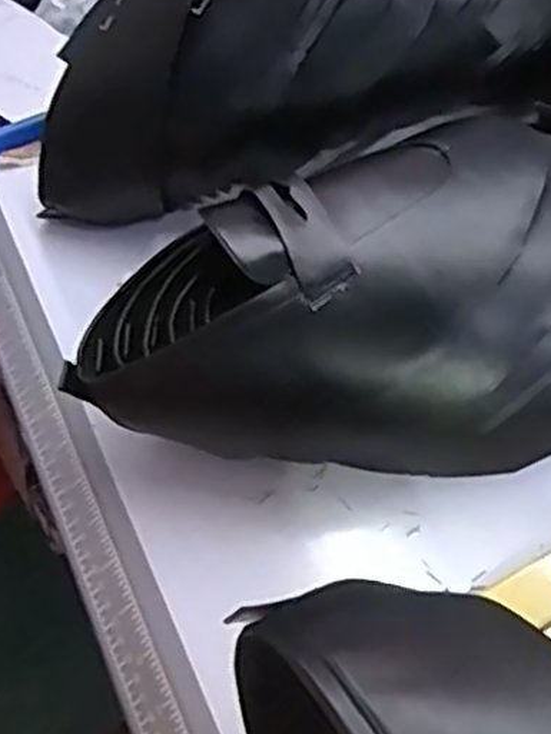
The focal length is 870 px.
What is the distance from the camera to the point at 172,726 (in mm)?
422

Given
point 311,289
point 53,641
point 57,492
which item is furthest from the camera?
point 53,641

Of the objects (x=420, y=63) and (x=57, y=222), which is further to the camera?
(x=57, y=222)

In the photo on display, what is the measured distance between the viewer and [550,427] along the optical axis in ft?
1.491

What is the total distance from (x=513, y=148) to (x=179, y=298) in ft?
0.614

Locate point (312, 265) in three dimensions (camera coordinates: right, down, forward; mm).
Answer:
(17, -47, 396)

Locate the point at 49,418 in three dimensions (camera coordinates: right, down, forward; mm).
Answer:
(-126, 28, 506)

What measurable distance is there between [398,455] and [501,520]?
67 millimetres

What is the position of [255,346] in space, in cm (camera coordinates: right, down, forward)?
(-0.9, -1.0, 40.9)

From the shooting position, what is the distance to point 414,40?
19.64 inches

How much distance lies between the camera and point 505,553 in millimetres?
447

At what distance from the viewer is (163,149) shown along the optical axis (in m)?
0.510

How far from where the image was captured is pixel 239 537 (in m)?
0.457

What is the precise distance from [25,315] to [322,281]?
0.751ft

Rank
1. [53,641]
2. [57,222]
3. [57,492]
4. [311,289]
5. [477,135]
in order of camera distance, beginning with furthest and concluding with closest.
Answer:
[53,641]
[57,222]
[57,492]
[477,135]
[311,289]

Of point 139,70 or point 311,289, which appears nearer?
point 311,289

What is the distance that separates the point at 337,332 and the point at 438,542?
13.2 cm

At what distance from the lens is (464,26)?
1.656 ft

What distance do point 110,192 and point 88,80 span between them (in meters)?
0.065

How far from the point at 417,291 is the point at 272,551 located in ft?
0.511

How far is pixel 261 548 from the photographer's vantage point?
45.4 centimetres

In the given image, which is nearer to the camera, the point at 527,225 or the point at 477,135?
the point at 527,225

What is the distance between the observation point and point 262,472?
472 millimetres
